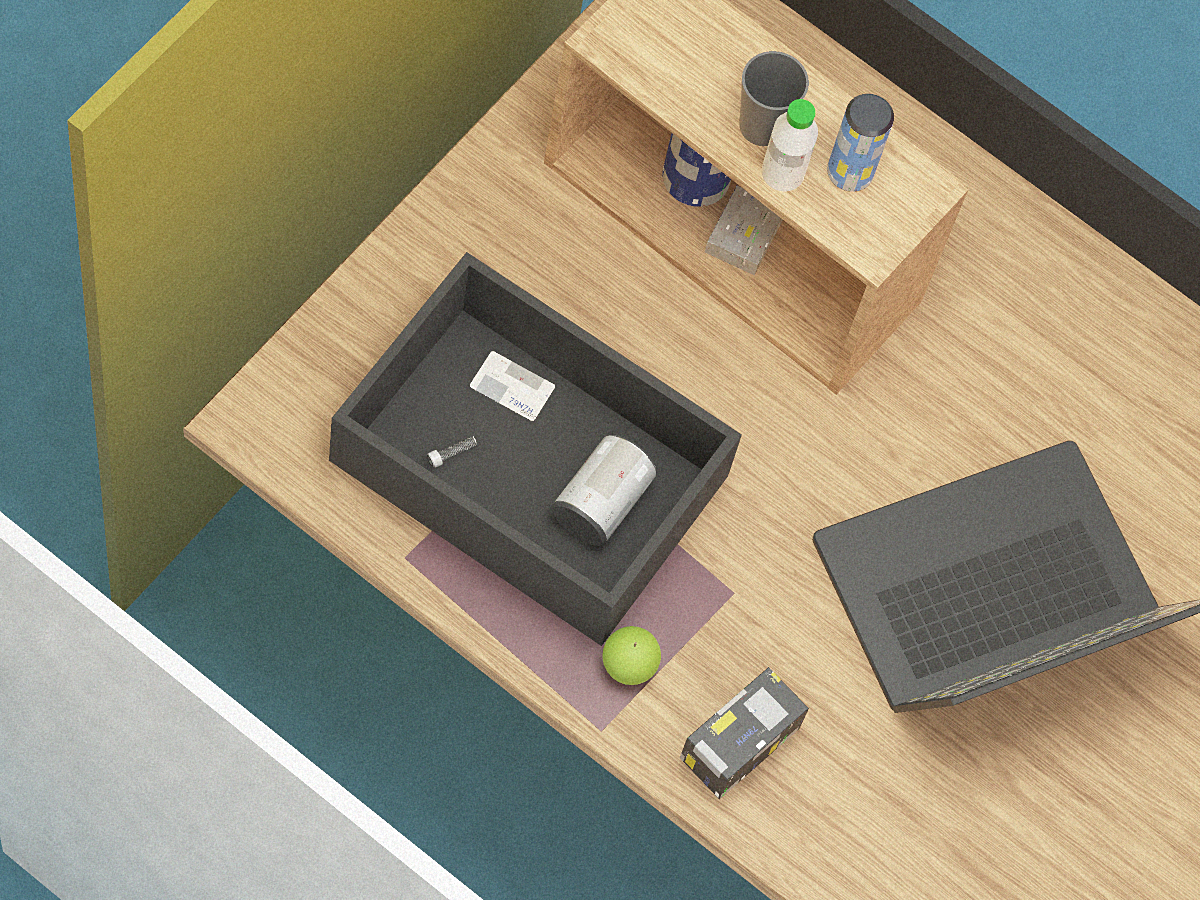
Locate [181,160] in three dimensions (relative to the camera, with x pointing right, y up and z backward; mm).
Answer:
(-452, 313, -3671)

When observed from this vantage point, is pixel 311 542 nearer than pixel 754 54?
No

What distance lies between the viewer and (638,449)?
3.847 metres

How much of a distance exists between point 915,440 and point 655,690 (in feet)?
1.459

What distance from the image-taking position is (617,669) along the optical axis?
3.771m

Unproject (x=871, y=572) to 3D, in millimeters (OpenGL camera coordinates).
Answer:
(311, -140, -3885)

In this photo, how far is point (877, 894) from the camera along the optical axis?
3744mm

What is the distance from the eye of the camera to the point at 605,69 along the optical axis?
12.480 ft

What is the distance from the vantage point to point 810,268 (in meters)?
4.034

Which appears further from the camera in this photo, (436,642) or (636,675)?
(436,642)

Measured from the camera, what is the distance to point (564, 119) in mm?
3969

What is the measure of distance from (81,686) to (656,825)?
4.038 ft

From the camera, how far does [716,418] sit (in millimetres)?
3824

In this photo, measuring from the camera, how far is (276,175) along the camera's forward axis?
3968 millimetres

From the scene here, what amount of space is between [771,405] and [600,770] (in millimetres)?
806

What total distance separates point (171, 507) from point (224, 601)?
206 mm

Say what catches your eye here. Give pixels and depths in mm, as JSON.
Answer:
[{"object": "can", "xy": [604, 490], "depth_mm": 3822}, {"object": "laptop", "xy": [989, 580], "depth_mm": 3894}]

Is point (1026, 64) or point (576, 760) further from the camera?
point (1026, 64)
